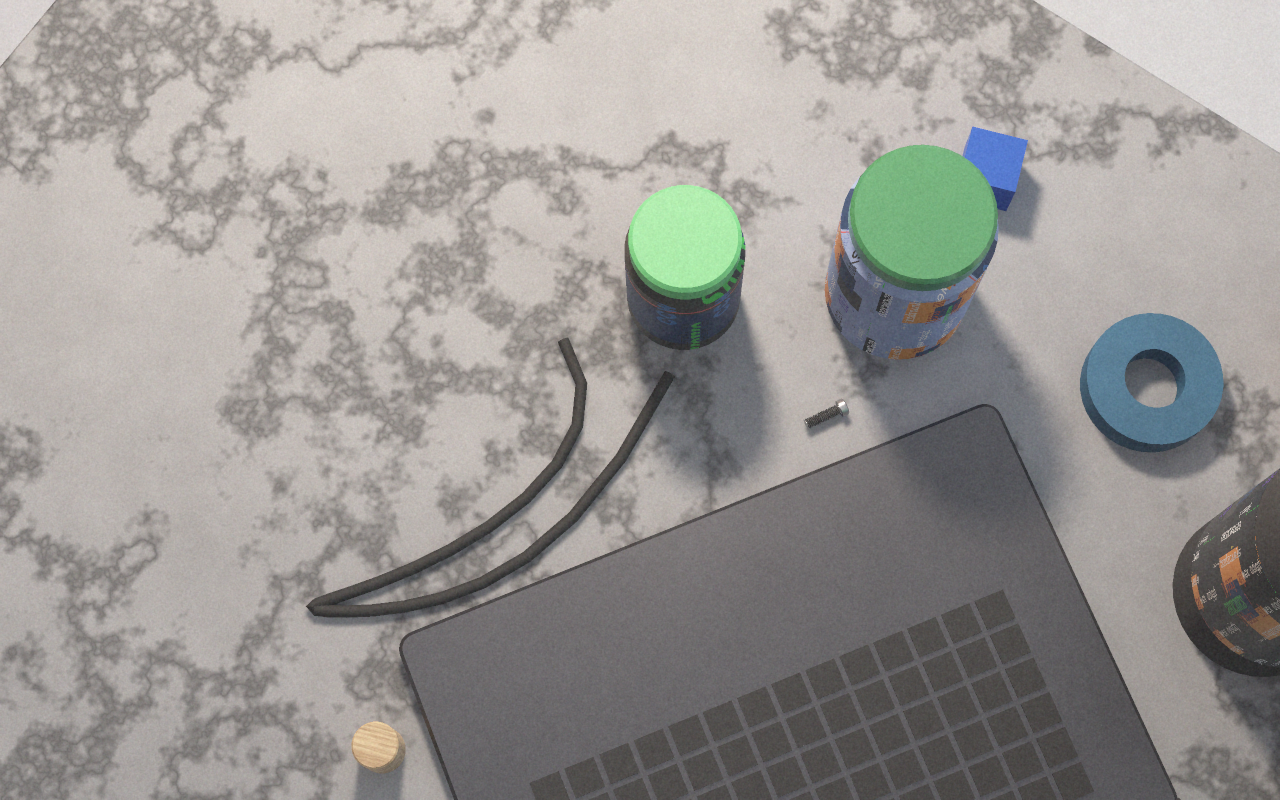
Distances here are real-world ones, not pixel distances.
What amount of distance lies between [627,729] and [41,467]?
0.34 meters

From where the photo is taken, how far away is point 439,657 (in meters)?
1.05

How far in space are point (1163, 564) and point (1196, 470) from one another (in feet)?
0.18

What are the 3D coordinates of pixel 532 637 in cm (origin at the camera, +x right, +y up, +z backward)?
(-5.6, -12.3, -105.7)

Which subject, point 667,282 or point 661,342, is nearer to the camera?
point 667,282

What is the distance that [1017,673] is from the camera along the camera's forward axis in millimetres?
1048

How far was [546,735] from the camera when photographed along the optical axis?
1.04 metres

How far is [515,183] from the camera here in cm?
113.2

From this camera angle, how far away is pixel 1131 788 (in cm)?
103.4

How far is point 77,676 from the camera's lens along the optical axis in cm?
106.7

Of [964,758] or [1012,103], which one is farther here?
[1012,103]

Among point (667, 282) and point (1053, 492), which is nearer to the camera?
point (667, 282)

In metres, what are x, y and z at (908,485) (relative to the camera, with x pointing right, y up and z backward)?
(0.141, -0.045, -1.075)

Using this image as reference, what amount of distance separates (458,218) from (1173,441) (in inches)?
15.83

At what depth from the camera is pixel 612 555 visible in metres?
1.07

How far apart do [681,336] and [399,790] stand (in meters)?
0.28

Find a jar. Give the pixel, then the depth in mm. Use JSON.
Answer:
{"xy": [910, 251], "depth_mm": 982}

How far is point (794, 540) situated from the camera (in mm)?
1068
